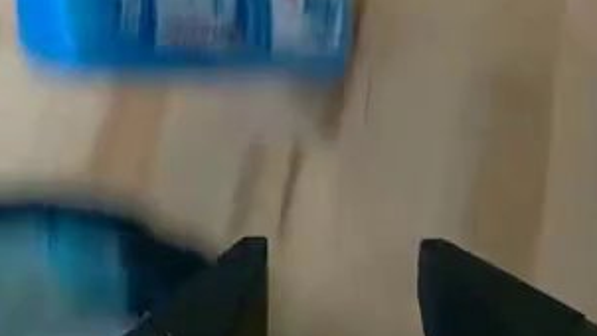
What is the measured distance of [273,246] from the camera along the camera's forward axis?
0.956 ft

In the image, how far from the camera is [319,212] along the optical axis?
29.5 cm

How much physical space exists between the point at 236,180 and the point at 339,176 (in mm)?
49

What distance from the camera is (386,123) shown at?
301 millimetres

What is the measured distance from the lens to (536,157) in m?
0.286

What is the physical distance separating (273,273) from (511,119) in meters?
0.128

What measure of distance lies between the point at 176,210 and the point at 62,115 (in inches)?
3.36

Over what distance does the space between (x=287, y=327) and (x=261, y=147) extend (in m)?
0.085

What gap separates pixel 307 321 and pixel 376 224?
0.172 feet

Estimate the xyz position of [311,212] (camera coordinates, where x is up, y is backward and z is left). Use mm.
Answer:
(-20, -296, -6)

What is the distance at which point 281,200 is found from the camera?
0.299m

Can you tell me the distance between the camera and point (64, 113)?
0.331 m

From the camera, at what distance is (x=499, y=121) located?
29.3 cm

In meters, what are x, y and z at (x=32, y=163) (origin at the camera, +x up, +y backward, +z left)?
(0.002, -0.325, 0.137)

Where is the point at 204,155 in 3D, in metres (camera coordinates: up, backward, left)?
(0.006, -0.311, 0.046)

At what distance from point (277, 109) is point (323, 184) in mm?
44

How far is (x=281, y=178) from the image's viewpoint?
302mm

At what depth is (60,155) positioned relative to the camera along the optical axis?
1.063 ft
